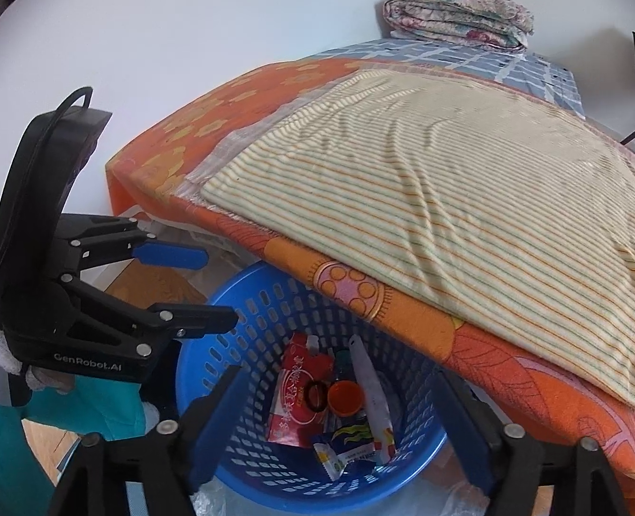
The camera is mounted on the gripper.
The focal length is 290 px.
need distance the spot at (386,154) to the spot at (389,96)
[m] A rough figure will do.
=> Roughly 0.18 meters
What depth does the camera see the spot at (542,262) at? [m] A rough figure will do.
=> Roughly 0.18 meters
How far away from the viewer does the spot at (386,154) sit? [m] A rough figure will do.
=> Roughly 0.28 meters
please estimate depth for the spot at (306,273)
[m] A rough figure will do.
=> Roughly 0.21 meters
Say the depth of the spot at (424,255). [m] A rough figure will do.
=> Roughly 0.20 meters
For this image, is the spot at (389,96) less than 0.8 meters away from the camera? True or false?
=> True
